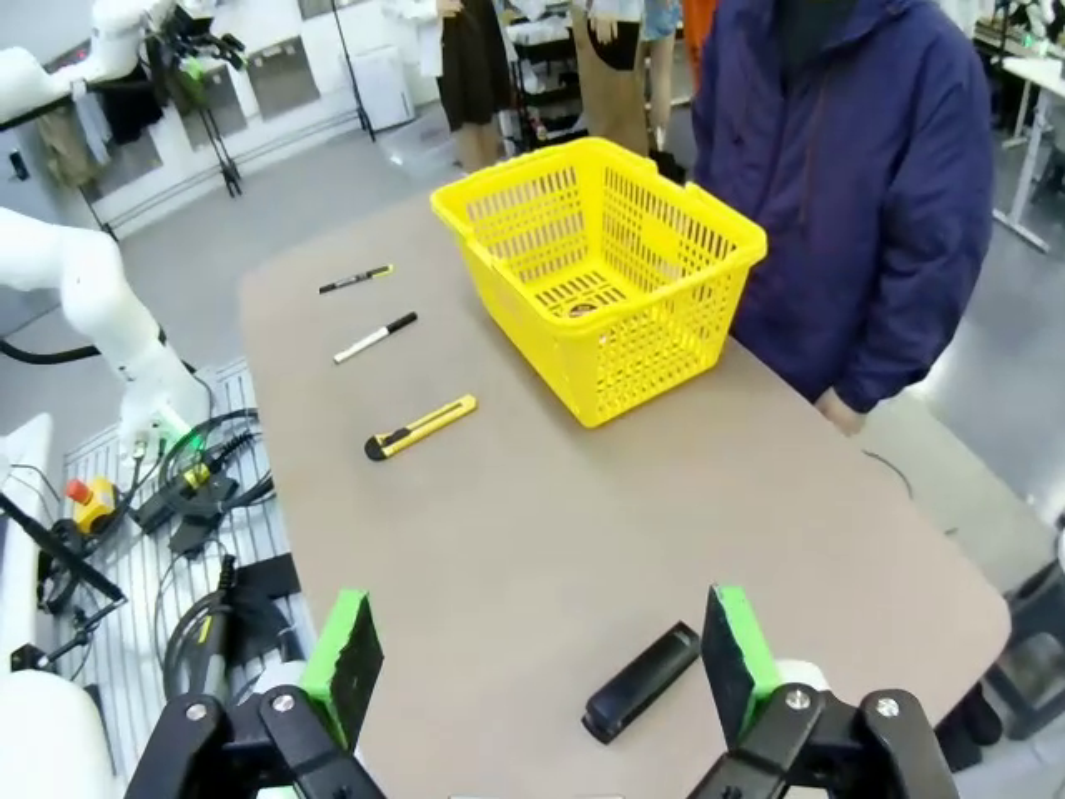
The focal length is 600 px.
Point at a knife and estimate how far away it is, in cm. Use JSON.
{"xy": [420, 426], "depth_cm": 70.7}
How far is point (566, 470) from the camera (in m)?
0.650
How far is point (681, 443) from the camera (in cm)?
65.1
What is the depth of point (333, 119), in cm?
389.2
